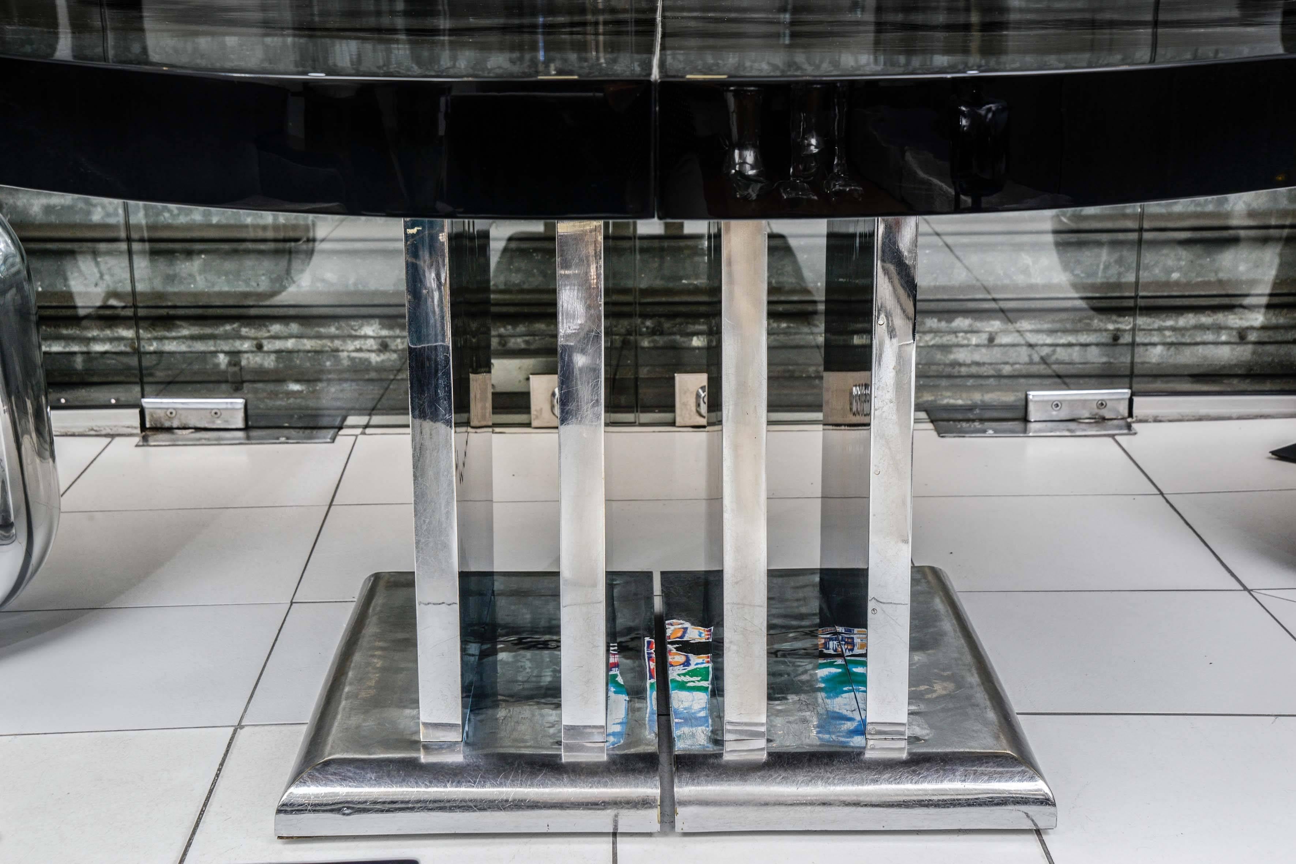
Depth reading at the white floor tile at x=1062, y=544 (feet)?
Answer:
9.3 ft.
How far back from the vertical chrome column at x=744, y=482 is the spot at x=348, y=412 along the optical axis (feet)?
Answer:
4.7 ft.
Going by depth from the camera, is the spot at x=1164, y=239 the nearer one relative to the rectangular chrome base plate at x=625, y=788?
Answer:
No.
